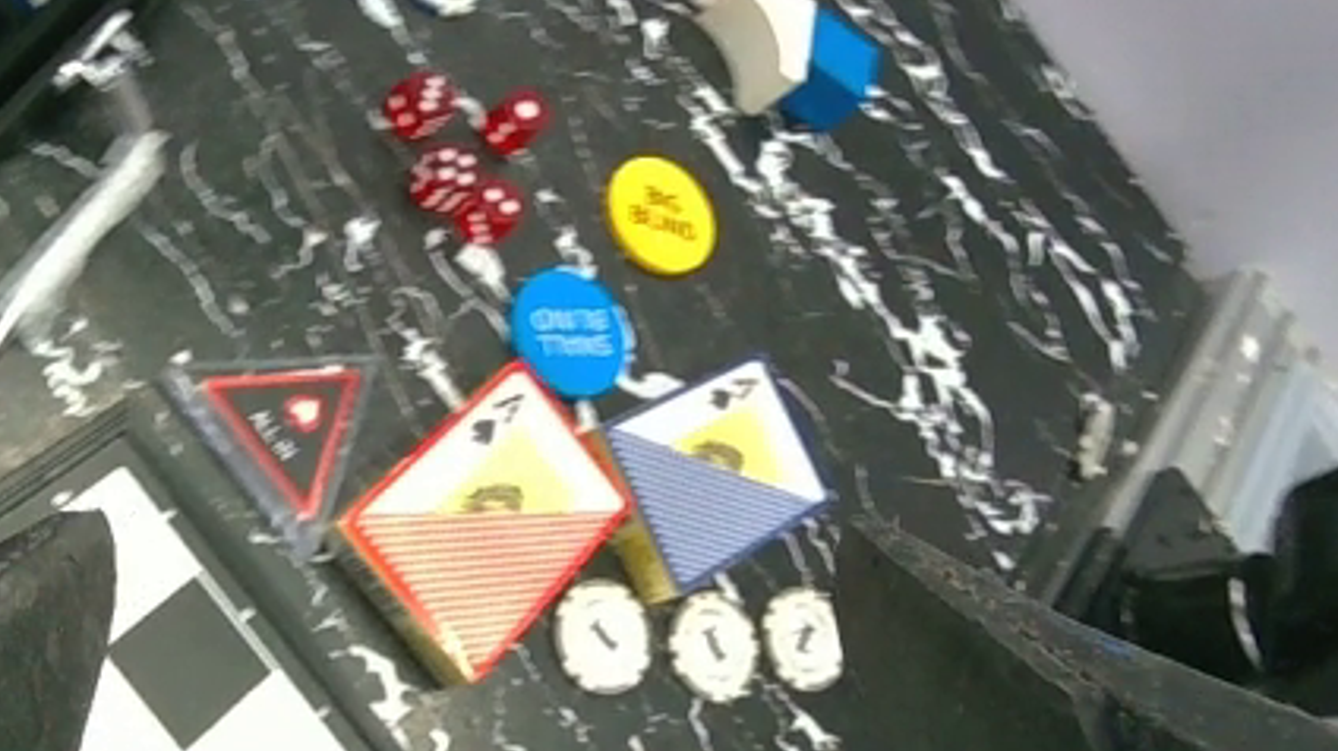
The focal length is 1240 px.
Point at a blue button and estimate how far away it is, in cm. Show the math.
Pixel: (572, 326)
Opposite edges: (523, 281), (621, 379)
Apparent size = √((621 − 523)² + (379 − 281)²) = 139 px
Real size ≈ 5.2 cm
Depth = focal length × real size ÷ apparent size = 1240 × 5.2 ÷ 139 = 46.4 cm
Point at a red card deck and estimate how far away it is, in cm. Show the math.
Pixel: (484, 525)
Opposite edges: (417, 448), (554, 601)
Apparent size = √((554 − 417)² + (601 − 448)²) = 205 px
Real size ≈ 6.7 cm
Depth = focal length × real size ÷ apparent size = 1240 × 6.7 ÷ 205 = 40.5 cm
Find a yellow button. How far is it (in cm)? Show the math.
Pixel: (661, 209)
Opposite edges: (613, 171), (705, 263)
Apparent size = √((705 − 613)² + (263 − 171)²) = 130 px
Real size ≈ 5.3 cm
Depth = focal length × real size ÷ apparent size = 1240 × 5.3 ÷ 130 = 50.6 cm
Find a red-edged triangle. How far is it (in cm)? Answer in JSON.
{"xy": [282, 421], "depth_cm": 38.6}
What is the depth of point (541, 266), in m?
0.469
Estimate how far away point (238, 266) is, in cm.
40.4
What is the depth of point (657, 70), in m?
0.535
